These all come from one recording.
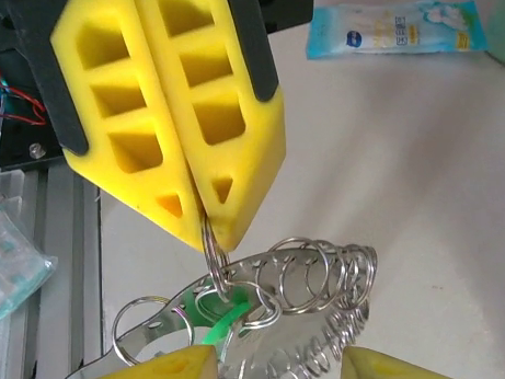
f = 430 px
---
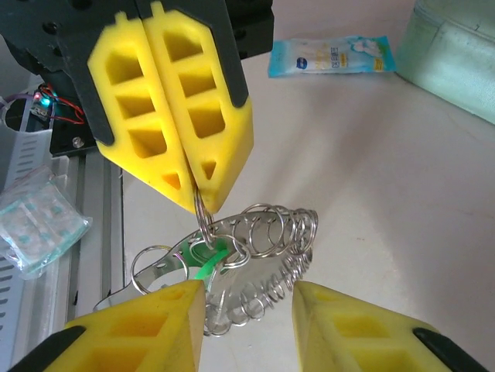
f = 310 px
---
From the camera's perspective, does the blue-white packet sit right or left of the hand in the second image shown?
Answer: Right
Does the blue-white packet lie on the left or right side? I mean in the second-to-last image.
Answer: Right
